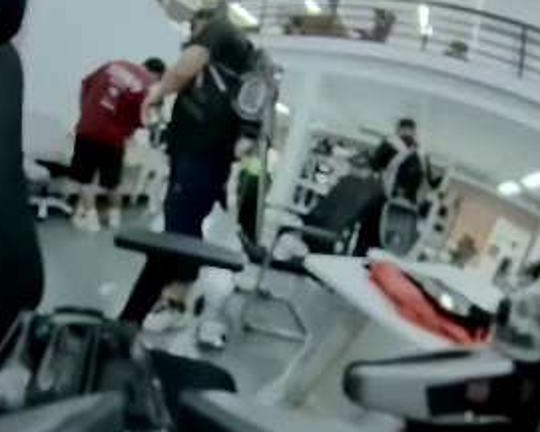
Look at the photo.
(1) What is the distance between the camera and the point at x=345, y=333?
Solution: The point at x=345, y=333 sits about 0.62 m away.
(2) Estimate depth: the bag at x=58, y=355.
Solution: About 0.33 m.
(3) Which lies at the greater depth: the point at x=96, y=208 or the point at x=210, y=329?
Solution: The point at x=96, y=208 is further away.
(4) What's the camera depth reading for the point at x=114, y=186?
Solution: Around 2.22 m.
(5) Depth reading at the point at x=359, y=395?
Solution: Maybe 0.16 m.
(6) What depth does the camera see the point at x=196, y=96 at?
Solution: Somewhere near 1.11 m.
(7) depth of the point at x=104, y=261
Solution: Maybe 1.73 m.
